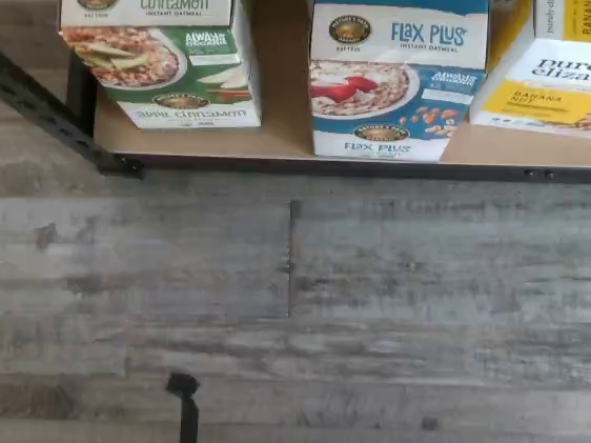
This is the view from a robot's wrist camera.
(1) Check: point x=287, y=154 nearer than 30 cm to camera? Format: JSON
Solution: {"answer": false}
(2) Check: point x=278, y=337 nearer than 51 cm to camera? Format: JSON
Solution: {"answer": false}
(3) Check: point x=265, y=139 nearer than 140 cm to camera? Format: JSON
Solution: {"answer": true}
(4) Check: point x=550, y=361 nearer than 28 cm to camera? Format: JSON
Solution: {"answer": false}
